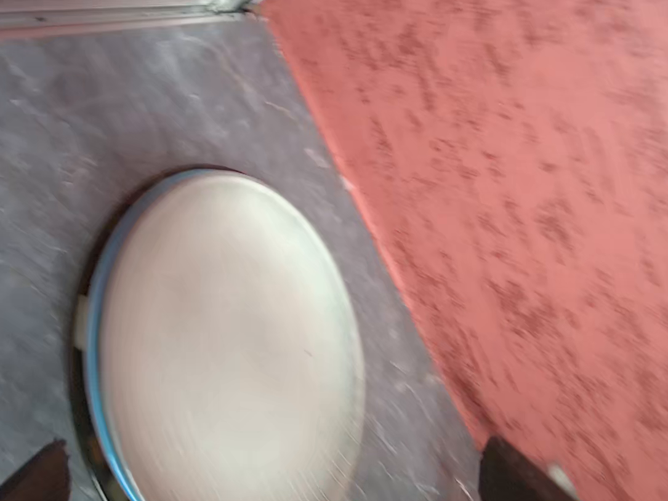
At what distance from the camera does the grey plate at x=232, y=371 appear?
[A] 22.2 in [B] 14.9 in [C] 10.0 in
C
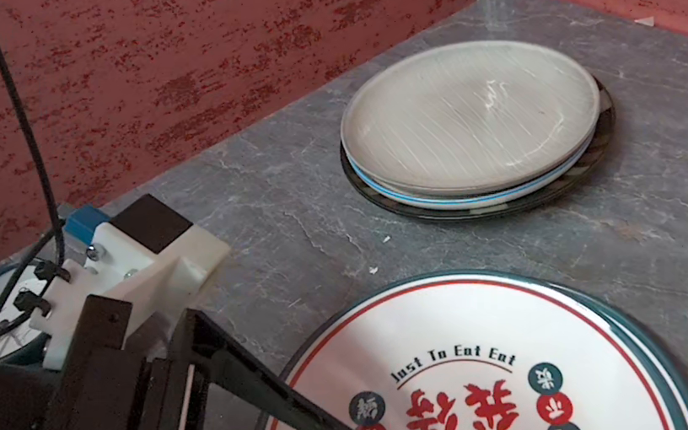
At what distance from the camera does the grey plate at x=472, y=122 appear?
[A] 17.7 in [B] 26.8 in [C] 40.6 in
A
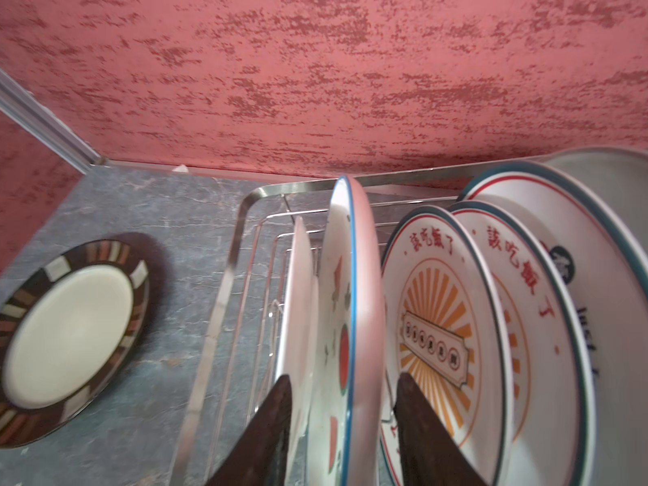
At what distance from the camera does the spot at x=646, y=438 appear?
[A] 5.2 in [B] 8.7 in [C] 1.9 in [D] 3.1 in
D
